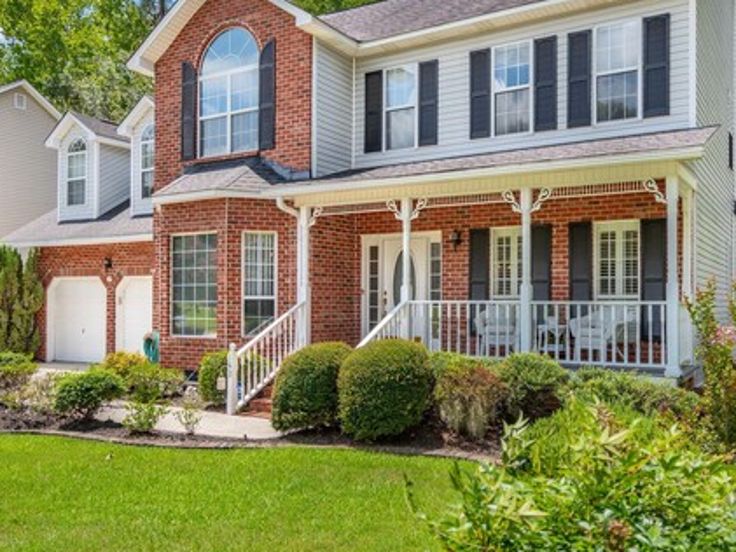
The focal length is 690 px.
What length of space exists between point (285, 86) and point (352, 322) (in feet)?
15.6

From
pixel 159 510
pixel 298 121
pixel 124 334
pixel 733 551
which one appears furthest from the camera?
pixel 124 334

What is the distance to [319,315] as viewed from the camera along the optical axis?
13.0 meters

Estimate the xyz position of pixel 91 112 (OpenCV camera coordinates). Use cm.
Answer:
(-1279, -764, 3291)

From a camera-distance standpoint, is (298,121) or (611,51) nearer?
(611,51)

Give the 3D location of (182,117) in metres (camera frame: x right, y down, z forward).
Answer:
(-3.86, -3.33, 14.68)

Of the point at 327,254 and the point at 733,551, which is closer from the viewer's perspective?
the point at 733,551

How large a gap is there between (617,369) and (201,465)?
579 cm

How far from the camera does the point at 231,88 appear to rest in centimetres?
1408

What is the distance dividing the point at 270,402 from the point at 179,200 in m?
4.28

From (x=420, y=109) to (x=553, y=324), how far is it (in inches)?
192

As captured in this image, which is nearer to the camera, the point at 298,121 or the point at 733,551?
the point at 733,551

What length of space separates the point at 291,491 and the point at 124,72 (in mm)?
31349

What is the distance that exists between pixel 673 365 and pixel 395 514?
4.81 m

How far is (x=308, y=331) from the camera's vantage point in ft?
40.3

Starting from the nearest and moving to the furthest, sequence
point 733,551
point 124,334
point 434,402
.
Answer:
1. point 733,551
2. point 434,402
3. point 124,334

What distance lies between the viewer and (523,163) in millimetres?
9765

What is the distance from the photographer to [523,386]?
8.42 m

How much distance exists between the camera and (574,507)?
2454mm

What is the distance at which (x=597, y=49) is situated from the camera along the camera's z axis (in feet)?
36.8

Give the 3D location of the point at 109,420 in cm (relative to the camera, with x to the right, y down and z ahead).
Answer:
(-372, 207, 1047)

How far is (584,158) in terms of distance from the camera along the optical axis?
30.1 ft

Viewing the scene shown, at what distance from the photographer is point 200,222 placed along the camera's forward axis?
12914 millimetres
